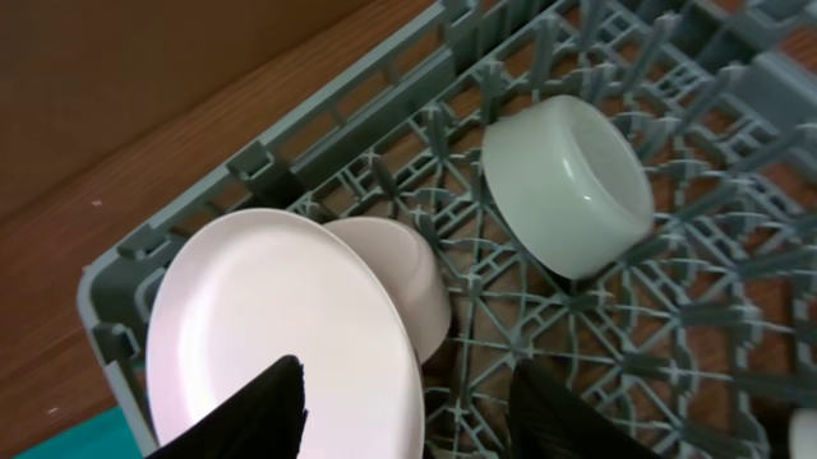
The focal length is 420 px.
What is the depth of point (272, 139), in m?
0.282
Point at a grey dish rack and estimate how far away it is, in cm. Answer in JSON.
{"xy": [670, 338], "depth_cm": 28.8}
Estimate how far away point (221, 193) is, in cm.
30.3
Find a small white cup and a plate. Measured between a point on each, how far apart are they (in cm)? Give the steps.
Small white cup: pixel (566, 179), depth ≈ 21.6 cm
Plate: pixel (271, 292), depth ≈ 24.8 cm
Difference across the image ≈ 17.6 cm
Depth difference = 24.8 - 21.6 = 3.2 cm
Distance = sqrt(difference across the image^2 + depth difference^2) = sqrt(17.6^2 + 3.2^2) = 17.9 cm
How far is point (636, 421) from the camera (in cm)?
27.4
